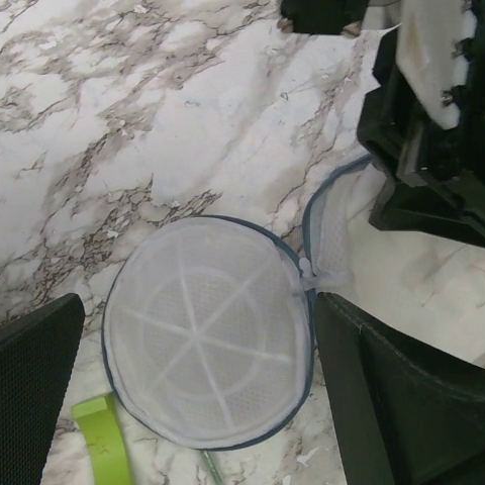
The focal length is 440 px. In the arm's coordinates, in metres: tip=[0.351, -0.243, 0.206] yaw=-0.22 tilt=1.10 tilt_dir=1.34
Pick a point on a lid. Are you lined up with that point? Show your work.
Lid: at (207, 322)
Spot straight below the gripper: (202, 325)
Error right in the image ~ 0.004 m
Error up in the image ~ 0.002 m
Image right, in the arm's axes = (cos(yaw), sin(yaw)) = (cos(-0.22), sin(-0.22)) = (0.976, -0.218)
Image up, in the arm's axes = (-sin(yaw), cos(yaw)) = (0.218, 0.976)
Move = error right * image right + error up * image up = 0.004 * (0.976, -0.218) + 0.002 * (0.218, 0.976) = (0.004, 0.001) m
New position = tip + move = (0.351, -0.243) + (0.004, 0.001) = (0.355, -0.242) m
Distance to move = sqrt(0.004**2 + 0.001**2) = 0.004 m
Lined up (within 0.02 m)? 0.004 < 0.02, so yes
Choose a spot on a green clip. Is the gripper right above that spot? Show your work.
Green clip: at (94, 414)
Spot straight below the gripper: (202, 325)
Error right in the image ~ -0.076 m
Error up in the image ~ -0.060 m
Image right, in the arm's axes = (cos(yaw), sin(yaw)) = (cos(-0.22), sin(-0.22)) = (0.976, -0.218)
Image up, in the arm's axes = (-sin(yaw), cos(yaw)) = (0.218, 0.976)
Move = error right * image right + error up * image up = -0.076 * (0.976, -0.218) + (-0.060) * (0.218, 0.976) = (-0.087, -0.042) m
New position = tip + move = (0.351, -0.243) + (-0.087, -0.042) = (0.264, -0.285) m
Distance to move = sqrt((-0.087)**2 + (-0.042)**2) = 0.097 m
Lined up (within 0.02 m)? 0.097 >= 0.02, so no
